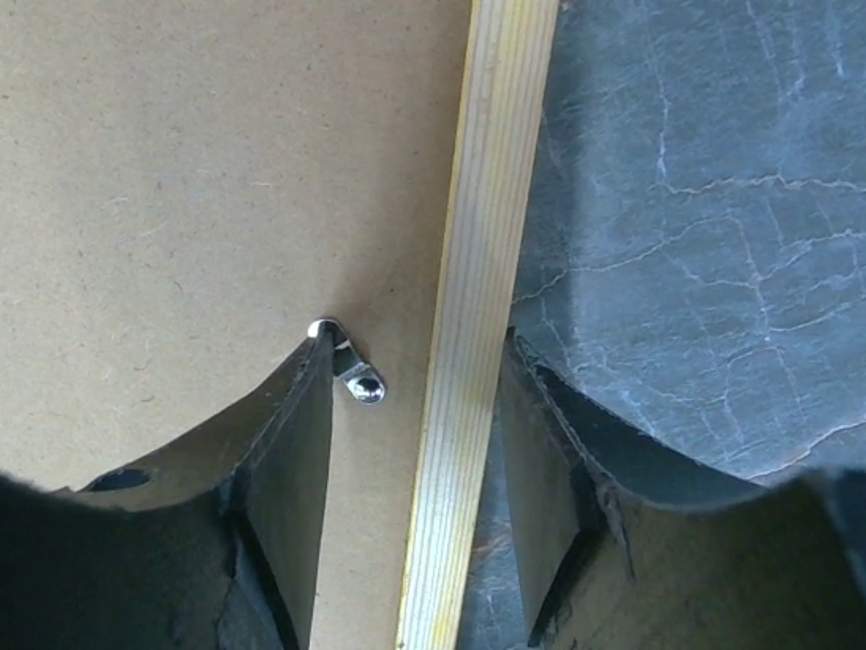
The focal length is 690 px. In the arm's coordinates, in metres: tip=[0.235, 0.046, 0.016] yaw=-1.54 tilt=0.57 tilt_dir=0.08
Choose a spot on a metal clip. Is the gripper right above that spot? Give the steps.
Metal clip: at (361, 383)
Spot straight below the gripper: (419, 330)
Error right in the image ≈ -0.013 m
Error up in the image ≈ -0.013 m
Image right, in the arm's axes = (cos(yaw), sin(yaw)) = (cos(-1.54), sin(-1.54)) = (0.031, -1.000)
Image up, in the arm's axes = (-sin(yaw), cos(yaw)) = (1.000, 0.031)
Move = error right · image right + error up · image up = -0.013 · (0.031, -1.000) + (-0.013) · (1.000, 0.031) = (-0.013, 0.013) m
Target = tip + move = (0.235, 0.046) + (-0.013, 0.013) = (0.222, 0.059) m
Length of the move = √((-0.013)² + 0.013²) = 0.018 m
Lined up (within 0.02 m)? 0.018 < 0.02, so yes
